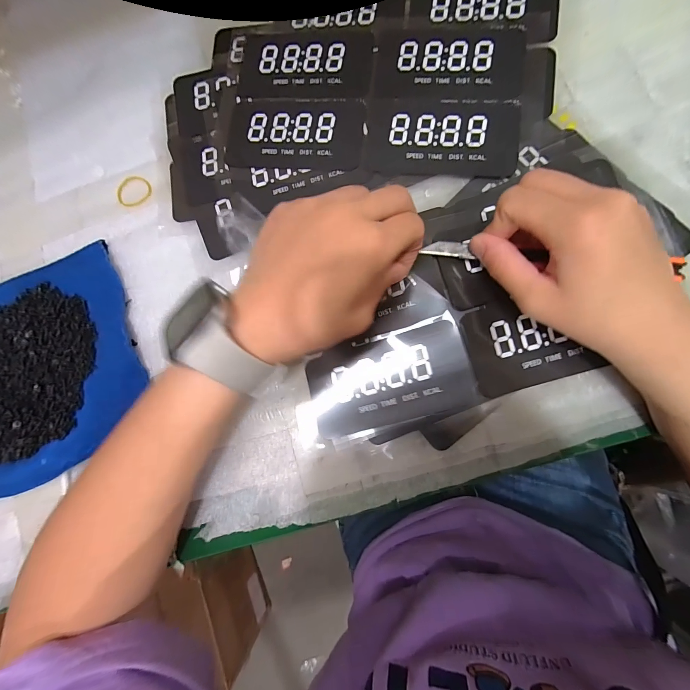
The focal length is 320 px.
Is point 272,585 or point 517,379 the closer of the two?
point 517,379

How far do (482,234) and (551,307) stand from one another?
0.063 m

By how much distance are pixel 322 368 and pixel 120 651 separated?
195 mm

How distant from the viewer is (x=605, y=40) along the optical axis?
0.777 ft

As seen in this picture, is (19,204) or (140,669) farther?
(19,204)

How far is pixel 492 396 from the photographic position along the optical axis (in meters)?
0.218

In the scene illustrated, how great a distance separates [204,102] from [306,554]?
1.128 meters

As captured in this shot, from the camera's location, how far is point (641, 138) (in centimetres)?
22.7

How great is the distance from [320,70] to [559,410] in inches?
12.57

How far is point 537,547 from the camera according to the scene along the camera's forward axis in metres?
0.322

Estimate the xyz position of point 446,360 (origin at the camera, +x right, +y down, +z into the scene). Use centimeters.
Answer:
(7.0, 1.1, 22.1)

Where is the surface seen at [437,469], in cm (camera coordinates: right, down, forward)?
(6.5, 8.7, 22.4)

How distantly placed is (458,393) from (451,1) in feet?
1.009

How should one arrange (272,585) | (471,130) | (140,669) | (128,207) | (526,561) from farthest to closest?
1. (272,585)
2. (526,561)
3. (128,207)
4. (471,130)
5. (140,669)

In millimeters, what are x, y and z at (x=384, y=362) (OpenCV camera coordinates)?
(29, 13, 230)

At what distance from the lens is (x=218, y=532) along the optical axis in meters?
0.239

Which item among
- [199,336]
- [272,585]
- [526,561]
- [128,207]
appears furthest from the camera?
[272,585]

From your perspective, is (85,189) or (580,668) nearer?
(580,668)

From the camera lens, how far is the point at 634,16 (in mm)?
238

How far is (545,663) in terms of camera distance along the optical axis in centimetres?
18.9

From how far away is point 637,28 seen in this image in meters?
0.237

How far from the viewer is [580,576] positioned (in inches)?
12.09

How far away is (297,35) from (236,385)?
0.298 metres
